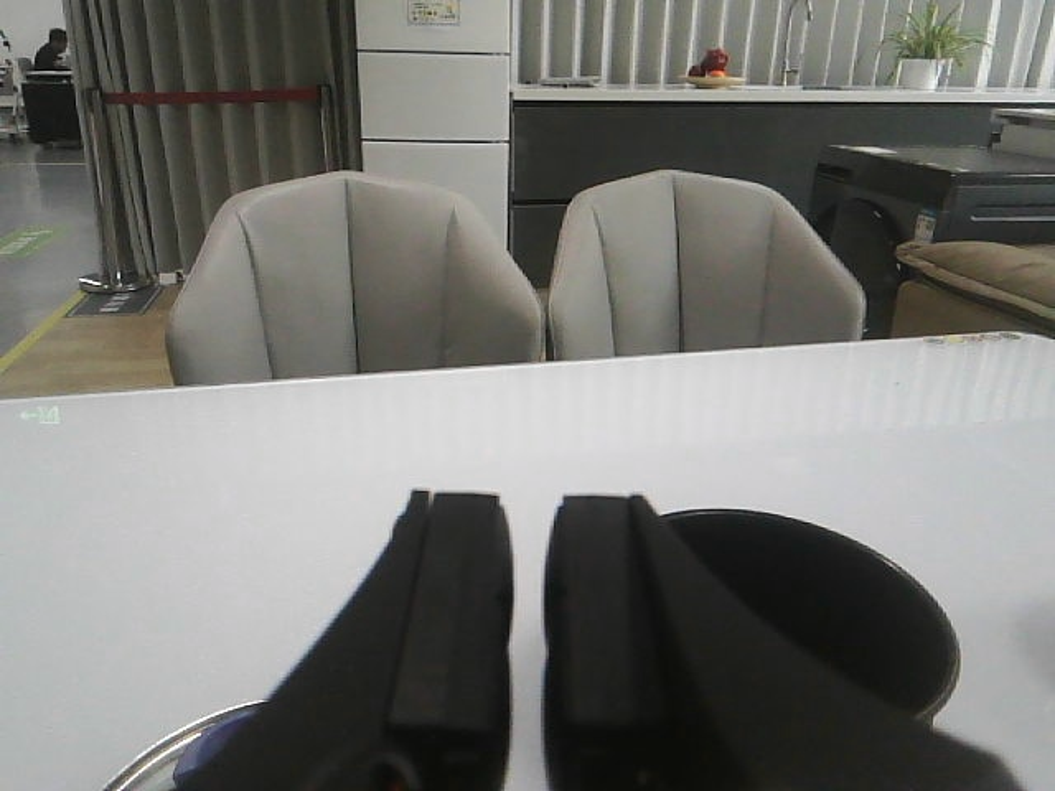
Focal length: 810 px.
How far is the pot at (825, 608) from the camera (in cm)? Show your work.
Physical size ≈ 14.7 cm
Edge pixels: (706, 511), (957, 678)
Size in pixels = √((957 - 706)² + (678 - 511)²) = 301 px
Depth = focal length × physical size / size in pixels = 810 × 14.7 / 301 = 39.6 cm
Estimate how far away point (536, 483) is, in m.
0.672
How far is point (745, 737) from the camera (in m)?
0.065
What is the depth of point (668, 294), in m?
1.249
